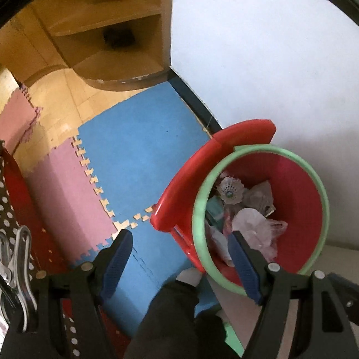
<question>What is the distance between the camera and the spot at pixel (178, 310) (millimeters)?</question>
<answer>417mm</answer>
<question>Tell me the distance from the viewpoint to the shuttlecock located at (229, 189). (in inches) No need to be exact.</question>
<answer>15in</answer>
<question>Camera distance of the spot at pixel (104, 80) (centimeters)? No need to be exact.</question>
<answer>66cm</answer>
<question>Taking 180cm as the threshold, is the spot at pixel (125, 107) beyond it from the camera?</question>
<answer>no</answer>
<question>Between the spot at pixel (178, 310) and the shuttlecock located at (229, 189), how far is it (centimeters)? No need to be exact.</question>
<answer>41cm</answer>
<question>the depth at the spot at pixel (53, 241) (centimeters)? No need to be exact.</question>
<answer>58cm</answer>
